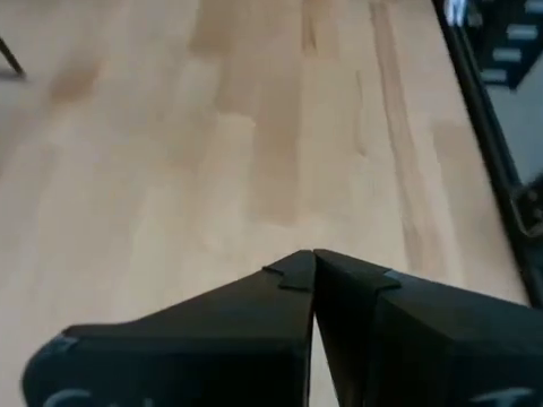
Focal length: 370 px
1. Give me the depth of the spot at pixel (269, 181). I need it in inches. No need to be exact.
Roughly 14 in
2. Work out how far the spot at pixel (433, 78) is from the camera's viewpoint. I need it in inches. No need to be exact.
Roughly 18 in
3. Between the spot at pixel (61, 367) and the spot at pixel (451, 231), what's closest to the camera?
The spot at pixel (61, 367)
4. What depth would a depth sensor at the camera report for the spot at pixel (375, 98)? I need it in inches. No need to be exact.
Roughly 17 in
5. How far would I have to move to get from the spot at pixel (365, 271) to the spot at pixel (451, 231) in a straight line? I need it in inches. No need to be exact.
Roughly 11 in
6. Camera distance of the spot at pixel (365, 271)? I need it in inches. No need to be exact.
Roughly 3 in
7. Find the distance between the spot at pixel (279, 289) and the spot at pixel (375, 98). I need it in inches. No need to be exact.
Roughly 17 in
